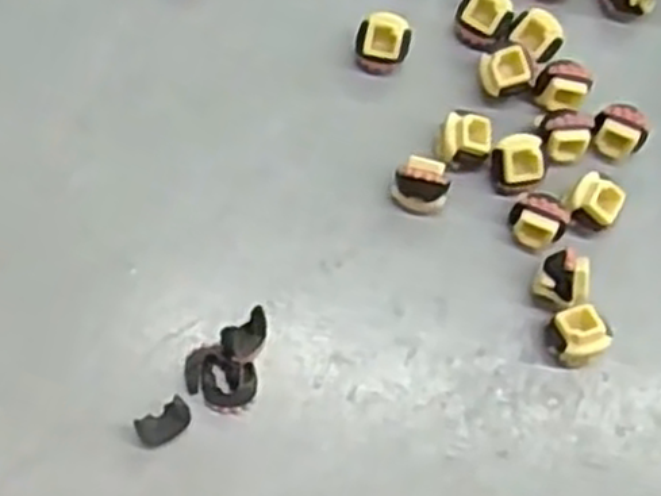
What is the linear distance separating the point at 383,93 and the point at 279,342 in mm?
86

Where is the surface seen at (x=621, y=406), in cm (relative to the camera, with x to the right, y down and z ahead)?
(8.3, 4.5, 29.3)

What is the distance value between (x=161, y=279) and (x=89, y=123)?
2.17 inches

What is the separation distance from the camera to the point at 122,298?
291mm

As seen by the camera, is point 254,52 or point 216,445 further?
point 254,52

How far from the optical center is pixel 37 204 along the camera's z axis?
0.299 metres

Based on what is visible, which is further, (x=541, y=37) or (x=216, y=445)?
(x=541, y=37)

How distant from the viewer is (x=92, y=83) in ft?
1.017

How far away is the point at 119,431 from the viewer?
0.280 m

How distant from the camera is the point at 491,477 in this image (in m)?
0.285

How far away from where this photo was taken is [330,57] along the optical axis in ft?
1.045

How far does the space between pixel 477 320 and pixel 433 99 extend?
0.234 ft

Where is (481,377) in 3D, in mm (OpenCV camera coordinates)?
(43, 37, 293)

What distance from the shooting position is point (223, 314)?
292 millimetres

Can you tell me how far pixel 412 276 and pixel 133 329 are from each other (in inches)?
3.29

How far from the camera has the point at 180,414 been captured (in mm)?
280

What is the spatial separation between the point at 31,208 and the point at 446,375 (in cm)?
13.3

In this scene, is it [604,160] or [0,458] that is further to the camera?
[604,160]

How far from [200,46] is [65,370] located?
109mm

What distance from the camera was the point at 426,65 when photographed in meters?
0.319

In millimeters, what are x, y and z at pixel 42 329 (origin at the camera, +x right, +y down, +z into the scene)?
(-84, 24, 288)
